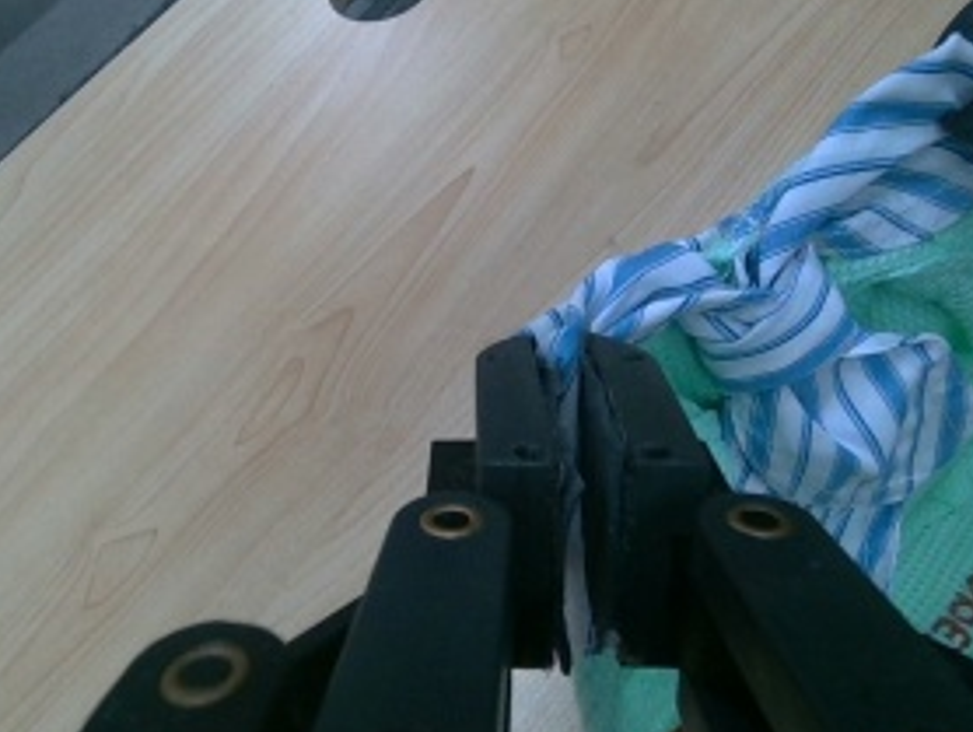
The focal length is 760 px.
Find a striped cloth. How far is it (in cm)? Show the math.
Location: (852, 411)
Edges: (724, 441), (910, 64)
Size in the image = sqrt((910 - 724)^2 + (441 - 64)^2) = 420 px
Real size: about 6.4 cm
Depth = focal length * real size / size in the image = 760 * 6.4 / 420 = 11.6 cm
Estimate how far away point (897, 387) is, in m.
0.117
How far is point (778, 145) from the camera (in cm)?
27.3
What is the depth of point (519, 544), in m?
0.077
